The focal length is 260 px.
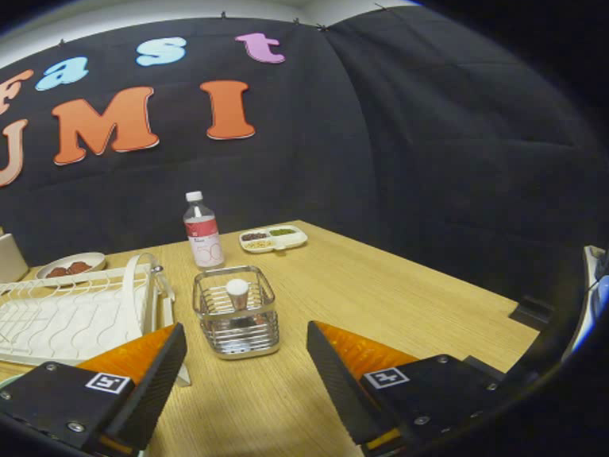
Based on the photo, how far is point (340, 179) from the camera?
894mm

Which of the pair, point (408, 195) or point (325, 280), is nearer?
point (325, 280)

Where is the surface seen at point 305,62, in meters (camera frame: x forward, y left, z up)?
(0.757, -0.053, 0.677)

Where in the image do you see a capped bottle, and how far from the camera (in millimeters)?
(203, 232), 443 millimeters

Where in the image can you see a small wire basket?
[237, 331]

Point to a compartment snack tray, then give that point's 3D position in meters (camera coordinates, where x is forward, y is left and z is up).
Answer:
(273, 238), at (0.610, 0.072, -0.028)

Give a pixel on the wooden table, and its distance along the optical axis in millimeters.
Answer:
[395,315], 311 millimeters

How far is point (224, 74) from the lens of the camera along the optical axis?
64.9 cm

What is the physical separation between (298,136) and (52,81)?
0.862 metres

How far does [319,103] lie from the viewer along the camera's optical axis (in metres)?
0.808

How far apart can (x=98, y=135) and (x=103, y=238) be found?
0.359m

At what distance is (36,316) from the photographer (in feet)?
0.746

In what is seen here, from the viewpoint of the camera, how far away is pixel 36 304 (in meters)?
0.263

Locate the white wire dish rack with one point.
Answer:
[54,319]

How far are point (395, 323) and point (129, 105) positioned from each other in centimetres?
84.8

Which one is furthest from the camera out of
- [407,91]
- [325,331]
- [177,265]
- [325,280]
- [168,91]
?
[407,91]

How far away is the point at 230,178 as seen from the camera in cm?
72.9

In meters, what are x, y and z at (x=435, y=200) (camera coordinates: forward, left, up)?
(0.787, -0.444, 0.106)

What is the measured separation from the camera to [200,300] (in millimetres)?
233

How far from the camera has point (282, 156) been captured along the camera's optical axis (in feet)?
2.581

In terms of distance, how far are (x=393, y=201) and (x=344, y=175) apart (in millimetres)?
212

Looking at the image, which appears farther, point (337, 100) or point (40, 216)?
point (337, 100)
